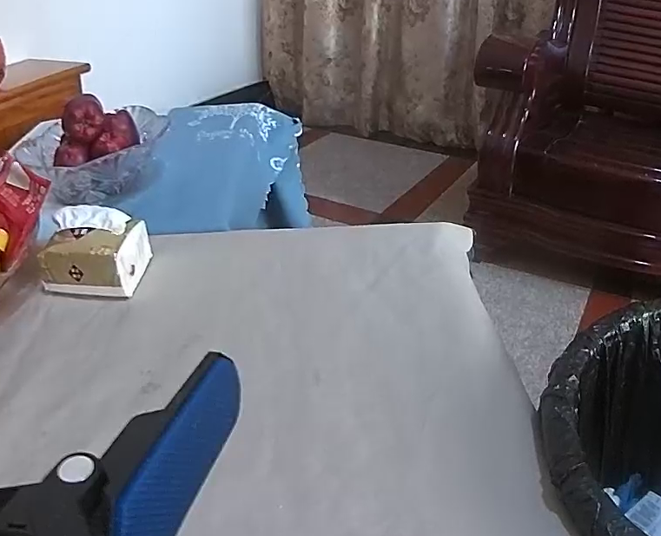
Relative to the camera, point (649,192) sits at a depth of 1093 millimeters.
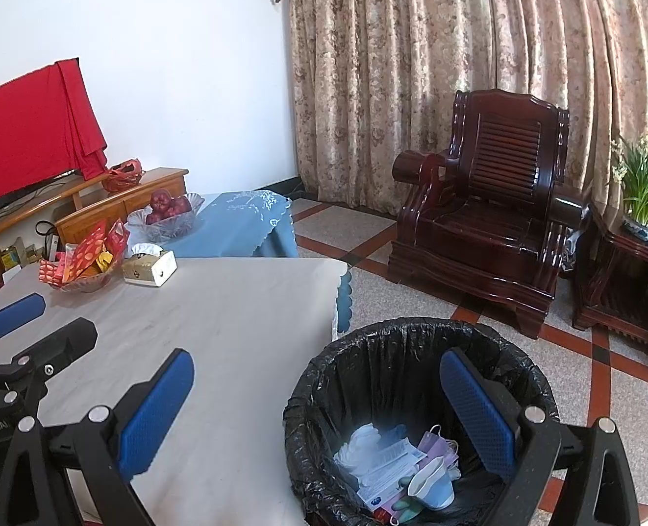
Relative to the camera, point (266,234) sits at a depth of 1097 millimeters.
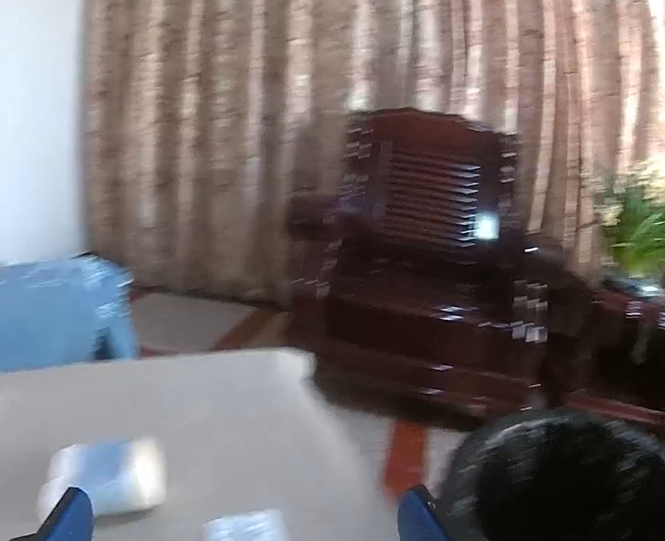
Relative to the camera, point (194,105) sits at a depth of 1995 millimeters.
